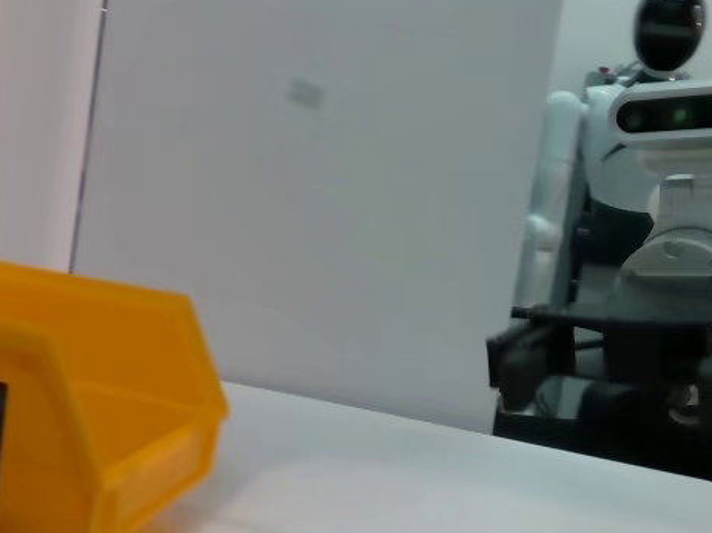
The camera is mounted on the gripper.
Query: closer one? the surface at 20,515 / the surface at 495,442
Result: The surface at 20,515
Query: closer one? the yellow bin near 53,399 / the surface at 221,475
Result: The yellow bin near 53,399
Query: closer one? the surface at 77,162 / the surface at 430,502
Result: The surface at 430,502
